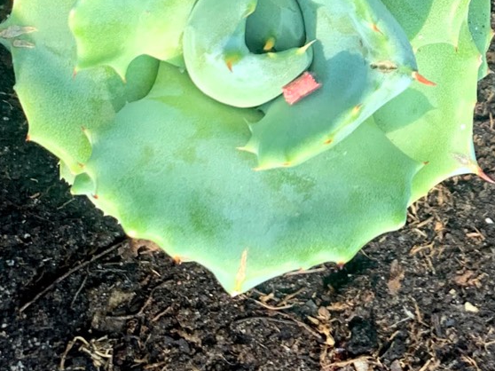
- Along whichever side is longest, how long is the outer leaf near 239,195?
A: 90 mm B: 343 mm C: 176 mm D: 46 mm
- A
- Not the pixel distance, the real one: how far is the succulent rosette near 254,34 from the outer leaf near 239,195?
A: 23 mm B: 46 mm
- B
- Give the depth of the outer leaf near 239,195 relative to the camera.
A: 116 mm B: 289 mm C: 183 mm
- B
